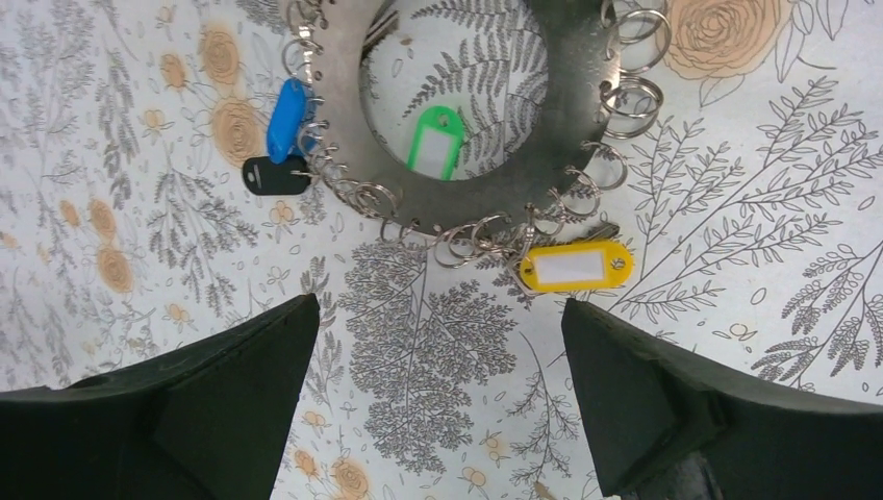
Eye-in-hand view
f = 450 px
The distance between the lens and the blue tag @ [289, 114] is 22cm.
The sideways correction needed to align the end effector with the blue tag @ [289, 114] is 7cm left.
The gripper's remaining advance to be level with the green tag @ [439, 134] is 9cm.
